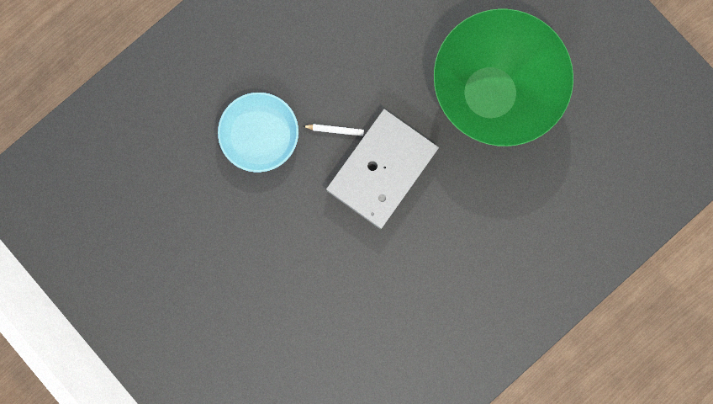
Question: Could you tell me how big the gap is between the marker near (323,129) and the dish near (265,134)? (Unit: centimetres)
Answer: 1.6 cm

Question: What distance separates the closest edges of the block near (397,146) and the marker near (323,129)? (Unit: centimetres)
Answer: 0.5 cm

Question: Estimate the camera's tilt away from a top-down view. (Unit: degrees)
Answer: 4 degrees

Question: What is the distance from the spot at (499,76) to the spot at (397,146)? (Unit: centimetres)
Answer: 22.8 cm

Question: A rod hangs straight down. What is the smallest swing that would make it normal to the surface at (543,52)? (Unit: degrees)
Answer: 59 degrees

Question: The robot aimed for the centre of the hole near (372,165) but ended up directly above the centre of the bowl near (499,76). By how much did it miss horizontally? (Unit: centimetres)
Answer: 24.8 cm

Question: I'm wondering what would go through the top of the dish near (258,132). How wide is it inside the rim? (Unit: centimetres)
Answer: 13.1 cm

